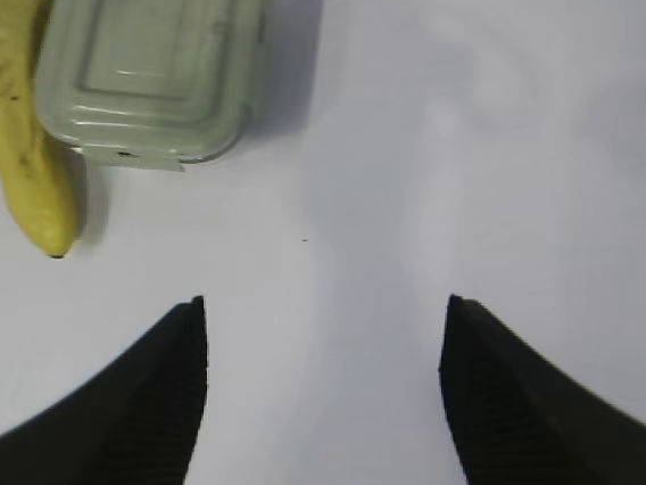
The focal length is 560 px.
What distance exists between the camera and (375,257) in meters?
0.317

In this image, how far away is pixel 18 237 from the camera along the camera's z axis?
1.039 ft

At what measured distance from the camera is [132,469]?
0.259 feet

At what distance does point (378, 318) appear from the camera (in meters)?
0.310

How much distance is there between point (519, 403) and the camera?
0.083 meters

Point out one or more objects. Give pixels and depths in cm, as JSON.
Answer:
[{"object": "lunch box", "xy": [157, 59], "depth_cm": 27.2}]

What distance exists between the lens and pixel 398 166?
0.328m

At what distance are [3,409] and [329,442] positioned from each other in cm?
17.1

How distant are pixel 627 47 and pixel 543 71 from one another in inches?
2.25

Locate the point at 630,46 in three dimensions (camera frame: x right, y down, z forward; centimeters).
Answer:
(19.3, -12.3, 34.6)

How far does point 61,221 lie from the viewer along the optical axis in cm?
29.1

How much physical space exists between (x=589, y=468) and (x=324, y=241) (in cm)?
25.7

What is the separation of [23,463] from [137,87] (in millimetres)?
232

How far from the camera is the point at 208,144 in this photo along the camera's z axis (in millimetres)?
268

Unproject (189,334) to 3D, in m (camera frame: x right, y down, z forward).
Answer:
(-0.025, 0.017, 0.105)
